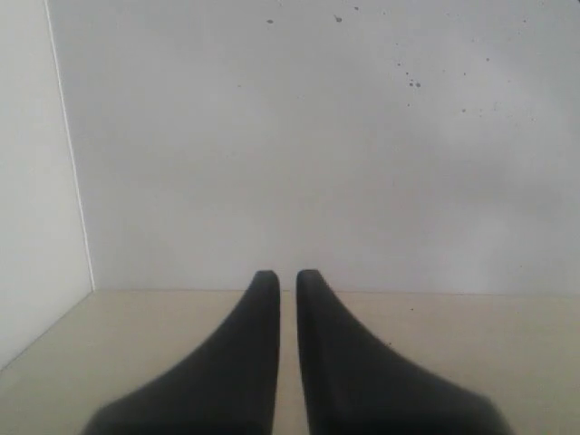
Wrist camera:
Question: The surface at x=518, y=254 is how far from the camera? I need it in cm. A rough figure will do. Digits only.
Answer: 65

Question: The surface at x=462, y=333 is how far from the camera? I need it in cm. A rough figure will do. Digits only.
Answer: 60

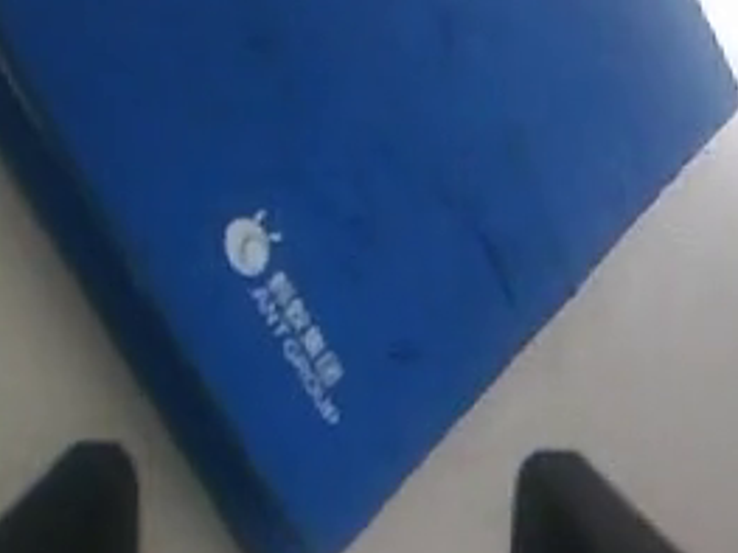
Question: The surface at x=144, y=371 is how far from the camera? I need it in cm. A rough figure will do. Digits only.
Answer: 21

Question: The surface at x=439, y=181 is how far from the camera? I need it in cm. A rough figure will do. Digits only.
Answer: 25

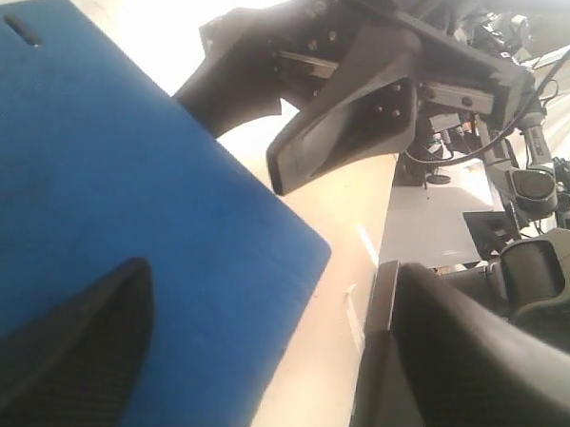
Question: The surface at x=310, y=219 is how far from the camera? I need it in cm. A rough figure will do. Digits only.
Answer: 41

Question: The surface at x=368, y=306 is how far from the camera? I need it in cm. A rough figure will do. Digits only.
Answer: 46

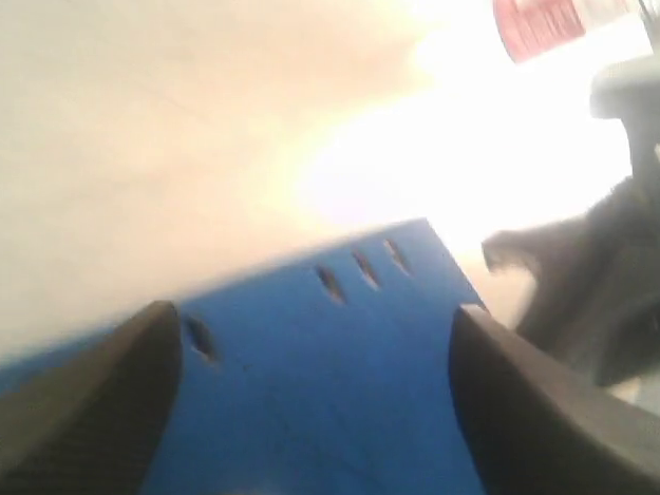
Question: The surface at x=303, y=14 is how far from the camera? I need it in cm. A rough figure will do. Digits only.
Answer: 27

Question: The surface at x=39, y=414 is how far from the camera? I need it in cm. A rough figure will do. Digits only.
Answer: 8

